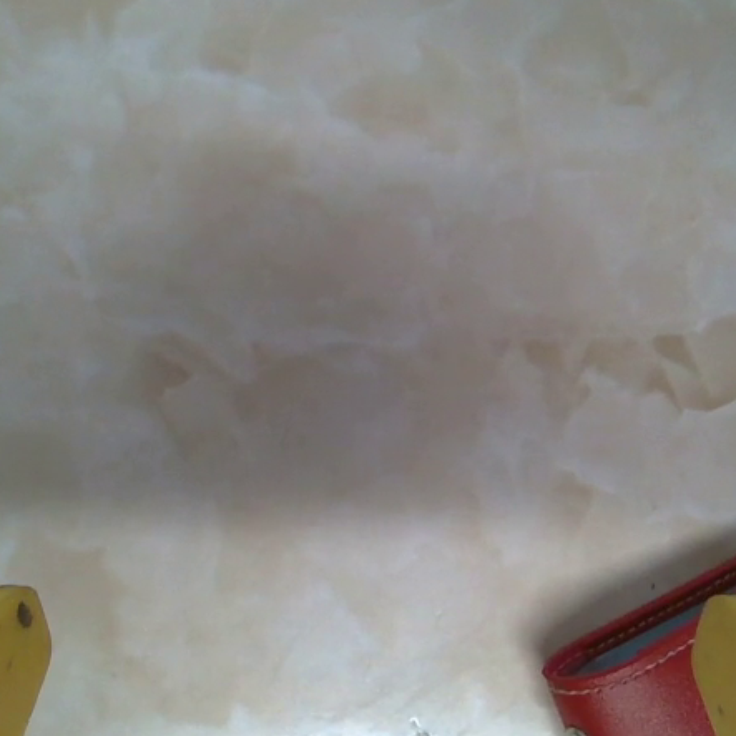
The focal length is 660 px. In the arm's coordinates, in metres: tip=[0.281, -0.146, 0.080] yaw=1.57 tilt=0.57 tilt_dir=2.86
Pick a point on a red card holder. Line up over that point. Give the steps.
Red card holder: at (622, 680)
Spot straight below the gripper: (323, 549)
Error right in the picture ≈ 0.067 m
Error up in the picture ≈ -0.028 m
Picture right, in the arm's axes = (cos(yaw), sin(yaw)) = (cos(1.57), sin(1.57)) = (0.001, 1.000)
Picture up, in the arm's axes = (-sin(yaw), cos(yaw)) = (-1.000, 0.001)
Move = error right × picture right + error up × picture up = 0.067 × (0.001, 1.000) + (-0.028) × (-1.000, 0.001) = (0.028, 0.067) m
Target = tip + move = (0.281, -0.146) + (0.028, 0.067) = (0.309, -0.079) m
Length of the move = √(0.028² + 0.067²) = 0.073 m
Lined up before the move (within 0.02 m)? 0.073 ≥ 0.02, so no
